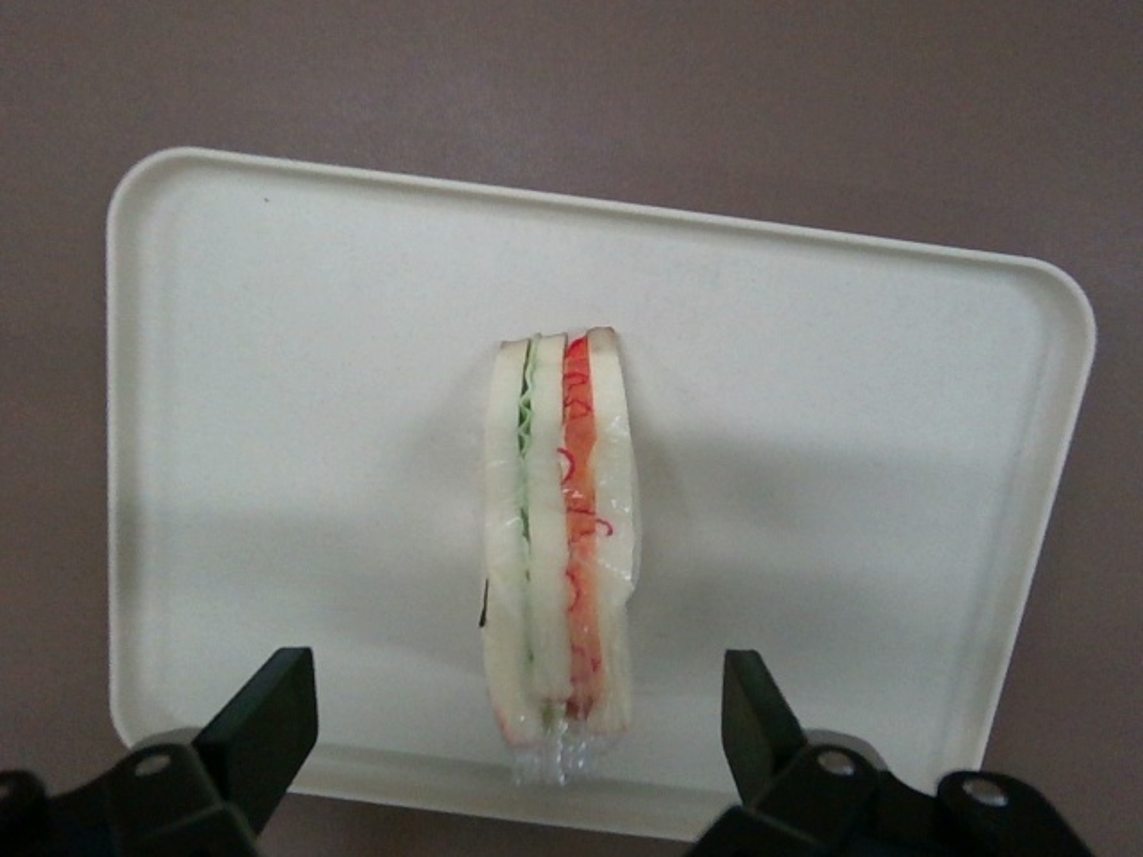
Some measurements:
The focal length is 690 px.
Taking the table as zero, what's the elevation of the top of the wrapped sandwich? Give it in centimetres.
9.6 cm

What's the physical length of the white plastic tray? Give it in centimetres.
38.1 cm

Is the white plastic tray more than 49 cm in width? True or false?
false

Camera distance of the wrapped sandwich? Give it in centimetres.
21.9 cm

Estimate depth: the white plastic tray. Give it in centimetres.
27.9 cm

